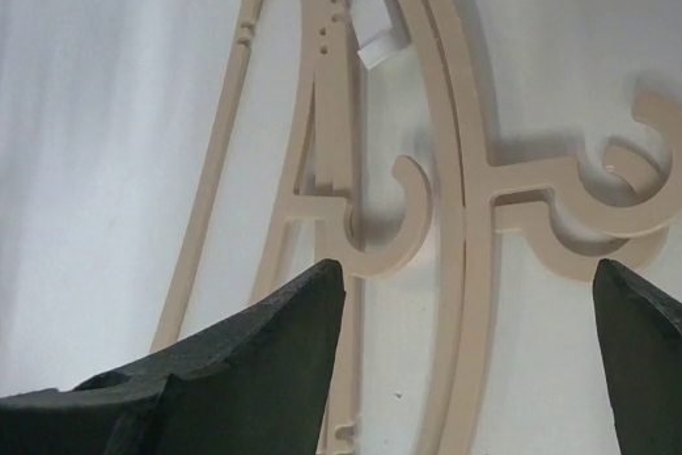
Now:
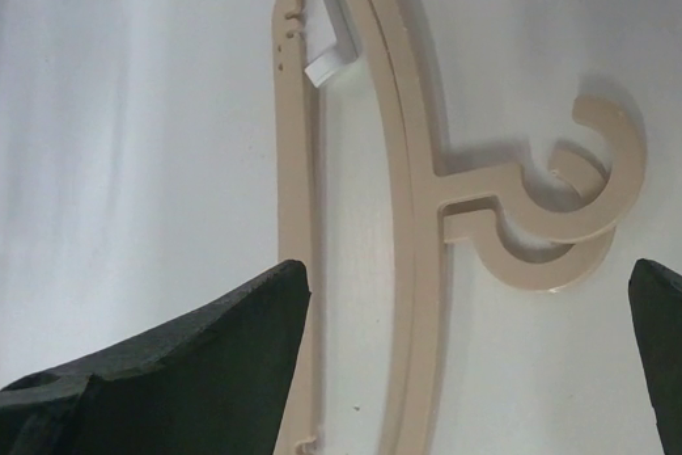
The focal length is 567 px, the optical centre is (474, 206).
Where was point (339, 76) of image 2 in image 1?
[389, 62]
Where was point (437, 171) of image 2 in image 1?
[490, 161]
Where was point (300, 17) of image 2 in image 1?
[345, 1]
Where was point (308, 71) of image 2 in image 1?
[361, 55]
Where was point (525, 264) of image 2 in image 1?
[578, 256]
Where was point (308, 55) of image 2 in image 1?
[357, 40]
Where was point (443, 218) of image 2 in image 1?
[494, 208]
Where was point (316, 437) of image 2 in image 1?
[354, 422]
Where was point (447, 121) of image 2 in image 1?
[499, 111]
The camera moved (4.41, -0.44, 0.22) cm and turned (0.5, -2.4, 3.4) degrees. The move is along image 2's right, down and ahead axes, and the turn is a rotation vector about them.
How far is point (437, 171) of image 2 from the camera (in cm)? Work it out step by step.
Same point in image 1: (490, 161)
Lens distortion: small
Without the rotation = (490, 161) rotated by (-0.5, 2.4, -3.4) degrees = (511, 164)
Disparity in x = 511 - 437 = 74 px
Pixels from centre = 511 - 474 = 37 px
Depth = (focal length * move right - pixels from centre * move ahead) / disparity = (567 * 4.41 - 37 * 0.22) / 74 = (2500.47 - 8.14) / 74 = 2492.33 / 74 = 33.7 cm
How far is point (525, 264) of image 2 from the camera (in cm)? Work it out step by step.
Same point in image 1: (578, 256)
Lens distortion: small
Without the rotation = (578, 256) rotated by (-0.5, 2.4, -3.4) degrees = (606, 254)
Disparity in x = 606 - 525 = 81 px
Pixels from centre = 606 - 474 = 132 px
Depth = (focal length * move right - pixels from centre * move ahead) / disparity = (567 * 4.41 - 132 * 0.22) / 81 = (2500.47 - 29.04) / 81 = 2471.43 / 81 = 30.5 cm
